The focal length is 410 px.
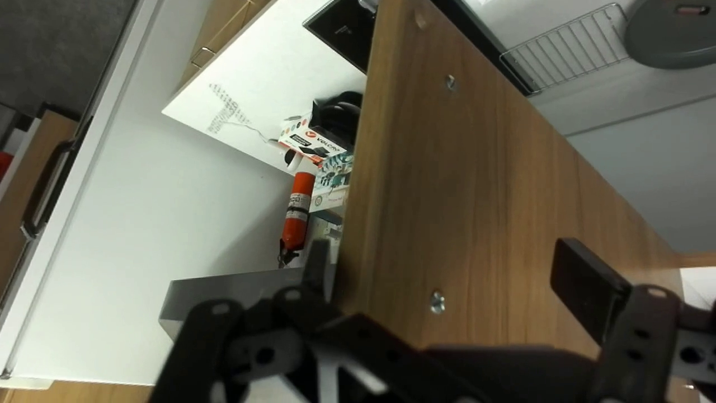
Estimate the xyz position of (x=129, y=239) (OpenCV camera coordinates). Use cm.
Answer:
(-71.4, 11.3, 127.2)

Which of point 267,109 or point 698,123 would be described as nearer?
point 698,123

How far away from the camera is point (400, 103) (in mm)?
164

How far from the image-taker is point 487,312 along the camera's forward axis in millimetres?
178

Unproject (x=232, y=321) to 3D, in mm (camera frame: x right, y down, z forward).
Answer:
(-32, 30, 103)

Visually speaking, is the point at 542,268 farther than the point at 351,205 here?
Yes

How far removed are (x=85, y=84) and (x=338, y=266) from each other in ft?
11.591

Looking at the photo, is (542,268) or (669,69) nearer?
(542,268)

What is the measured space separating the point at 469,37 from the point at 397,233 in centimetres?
82.7

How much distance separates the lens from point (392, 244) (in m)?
0.147

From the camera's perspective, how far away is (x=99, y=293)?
120.2 centimetres

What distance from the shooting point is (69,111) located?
10.990ft

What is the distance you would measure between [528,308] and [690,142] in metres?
0.819

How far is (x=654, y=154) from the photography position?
0.828 meters

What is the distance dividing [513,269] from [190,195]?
1.375 m

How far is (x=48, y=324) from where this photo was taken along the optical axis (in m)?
1.116

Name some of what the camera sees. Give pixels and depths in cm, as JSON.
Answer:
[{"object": "fire extinguisher", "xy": [298, 212], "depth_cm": 150.8}, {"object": "white fridge", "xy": [157, 184], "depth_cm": 134.8}, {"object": "grey box-like block", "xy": [223, 289], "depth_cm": 67.6}, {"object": "cabinet door", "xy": [492, 184], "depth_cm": 20.1}]

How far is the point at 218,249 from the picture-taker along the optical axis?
145.1 centimetres
